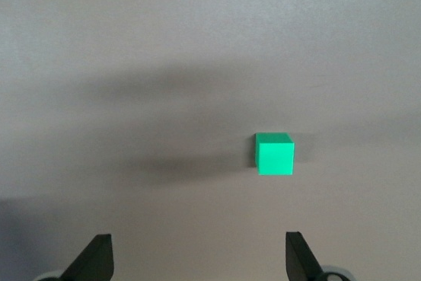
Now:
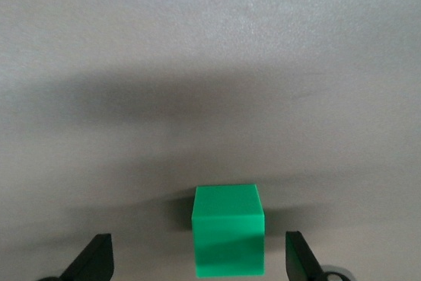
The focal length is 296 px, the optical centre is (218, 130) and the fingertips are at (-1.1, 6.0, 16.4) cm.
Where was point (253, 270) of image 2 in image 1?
[287, 171]
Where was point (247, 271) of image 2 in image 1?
[284, 172]
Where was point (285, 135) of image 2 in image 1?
[301, 106]
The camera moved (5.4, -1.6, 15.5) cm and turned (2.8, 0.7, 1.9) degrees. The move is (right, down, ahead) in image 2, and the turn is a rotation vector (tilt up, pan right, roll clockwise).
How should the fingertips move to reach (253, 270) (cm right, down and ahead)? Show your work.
Same point in image 1: (287, 171)
Lens distortion: small
Corrected for the turn = (287, 171) rotated by (-2.8, -0.7, -1.9) degrees = (285, 183)
Shift in y = 183 - 270 = -87 px
Pixels from centre = 183 - 130 = 53 px
Depth = (focal length * move down - pixels from centre * move ahead) / shift = (296 * (-1.6) - 53 * 15.5) / (-87) = (-473.6 - 821.5) / (-87) = -1295.1 / (-87) = 14.9 cm
Right of the camera = (x - centre x) * depth / focal length = (253 - 218) * 14.9 / 296 = 1.8 cm
Down from the camera = (y - centre y) * depth / focal length = (270 - 130) * 14.9 / 296 = 7.0 cm
From the fingertips = (right, down, depth) - fingertips = (1.8, 7.0, 14.9) - (-1.1, 6.0, 16.4) = (2.9, 1.0, -1.5) cm
Is that point where the fingertips would close? maybe
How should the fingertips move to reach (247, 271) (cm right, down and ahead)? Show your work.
Same point in image 1: (284, 172)
Lens distortion: small
Corrected for the turn = (284, 172) rotated by (-2.8, -0.7, -1.9) degrees = (282, 185)
Shift in y = 185 - 271 = -86 px
Pixels from centre = 185 - 130 = 55 px
Depth = (focal length * move down - pixels from centre * move ahead) / shift = (296 * (-1.6) - 55 * 15.5) / (-86) = (-473.6 - 852.5) / (-86) = -1326.1 / (-86) = 15.4 cm
Right of the camera = (x - centre x) * depth / focal length = (247 - 218) * 15.4 / 296 = 1.5 cm
Down from the camera = (y - centre y) * depth / focal length = (271 - 130) * 15.4 / 296 = 7.3 cm
From the fingertips = (right, down, depth) - fingertips = (1.5, 7.3, 15.4) - (-1.1, 6.0, 16.4) = (2.6, 1.3, -1.0) cm
Is that point where the fingertips would close? maybe
